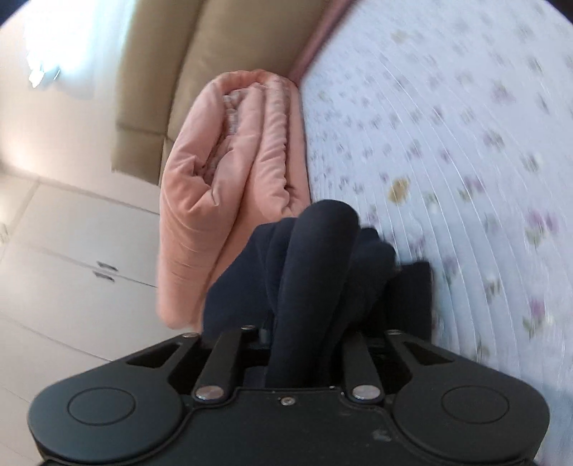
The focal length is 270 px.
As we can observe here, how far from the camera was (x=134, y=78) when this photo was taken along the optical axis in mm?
642

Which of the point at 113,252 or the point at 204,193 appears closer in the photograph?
the point at 204,193

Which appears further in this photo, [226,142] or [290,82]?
[290,82]

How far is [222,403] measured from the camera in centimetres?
5.4

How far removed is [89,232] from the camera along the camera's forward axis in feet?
4.172

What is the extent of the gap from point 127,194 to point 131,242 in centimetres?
33.6

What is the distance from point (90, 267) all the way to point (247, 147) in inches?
53.82

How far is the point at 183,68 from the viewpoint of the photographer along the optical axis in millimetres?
644

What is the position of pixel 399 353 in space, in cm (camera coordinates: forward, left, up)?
(7.3, -3.3, -3.1)

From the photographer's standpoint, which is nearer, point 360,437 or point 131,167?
point 360,437

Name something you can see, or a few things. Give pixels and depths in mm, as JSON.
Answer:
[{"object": "navy garment", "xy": [315, 272], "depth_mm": 82}]

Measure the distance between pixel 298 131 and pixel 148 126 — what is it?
704 mm

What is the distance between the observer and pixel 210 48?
570mm

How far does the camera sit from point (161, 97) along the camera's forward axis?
72.5cm

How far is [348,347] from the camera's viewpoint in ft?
0.264

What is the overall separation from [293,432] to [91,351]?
4.844ft

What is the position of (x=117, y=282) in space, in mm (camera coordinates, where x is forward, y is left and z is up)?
(1246, 961, -174)

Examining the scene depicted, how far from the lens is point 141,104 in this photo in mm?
731
